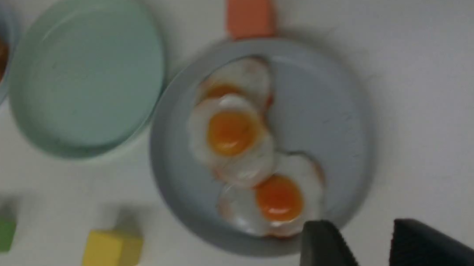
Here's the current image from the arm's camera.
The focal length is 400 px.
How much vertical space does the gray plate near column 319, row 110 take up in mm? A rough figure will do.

15 mm

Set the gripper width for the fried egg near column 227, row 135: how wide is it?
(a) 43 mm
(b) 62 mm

b

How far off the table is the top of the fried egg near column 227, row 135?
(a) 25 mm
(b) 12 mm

a

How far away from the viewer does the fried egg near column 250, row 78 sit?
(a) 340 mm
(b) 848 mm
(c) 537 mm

a

